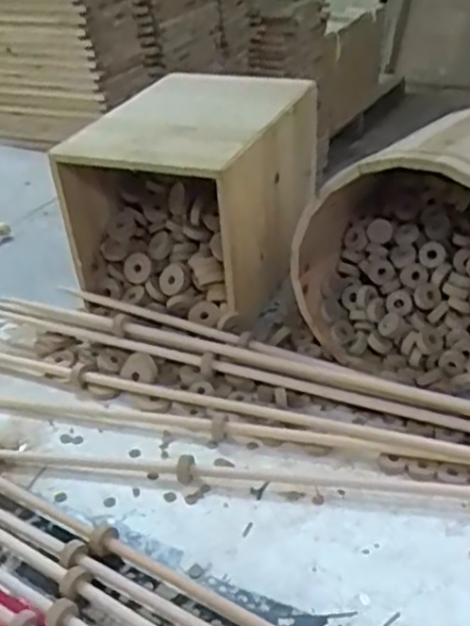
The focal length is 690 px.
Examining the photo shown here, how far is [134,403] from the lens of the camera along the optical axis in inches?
27.19

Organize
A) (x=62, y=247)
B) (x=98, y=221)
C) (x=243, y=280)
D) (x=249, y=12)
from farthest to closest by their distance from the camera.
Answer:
(x=249, y=12) > (x=62, y=247) > (x=98, y=221) > (x=243, y=280)

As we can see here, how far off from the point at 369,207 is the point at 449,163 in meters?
0.166

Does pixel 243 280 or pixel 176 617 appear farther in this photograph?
pixel 243 280

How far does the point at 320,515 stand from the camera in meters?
0.555

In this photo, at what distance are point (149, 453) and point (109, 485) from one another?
4.9cm

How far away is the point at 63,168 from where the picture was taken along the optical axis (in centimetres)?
74.8

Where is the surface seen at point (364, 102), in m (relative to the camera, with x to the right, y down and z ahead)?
(0.485, -0.778, 2.708)

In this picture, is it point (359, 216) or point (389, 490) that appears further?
point (359, 216)

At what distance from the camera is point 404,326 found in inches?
26.45

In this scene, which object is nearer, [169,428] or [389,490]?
[389,490]

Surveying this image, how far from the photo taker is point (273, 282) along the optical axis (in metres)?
0.817

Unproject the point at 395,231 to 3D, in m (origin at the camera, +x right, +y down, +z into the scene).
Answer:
(0.161, -0.080, 0.707)

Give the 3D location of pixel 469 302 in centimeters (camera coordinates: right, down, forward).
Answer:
(22.2, -0.9, 66.0)

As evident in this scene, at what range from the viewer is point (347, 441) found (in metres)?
0.614

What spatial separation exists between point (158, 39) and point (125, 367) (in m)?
0.875

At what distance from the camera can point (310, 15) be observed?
172.1cm

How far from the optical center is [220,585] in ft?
1.659

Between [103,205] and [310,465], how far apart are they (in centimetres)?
40.2

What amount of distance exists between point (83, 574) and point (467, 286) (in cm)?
43.2

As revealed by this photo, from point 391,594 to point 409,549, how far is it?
4.5cm

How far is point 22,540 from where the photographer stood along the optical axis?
556 mm

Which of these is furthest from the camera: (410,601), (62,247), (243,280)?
(62,247)
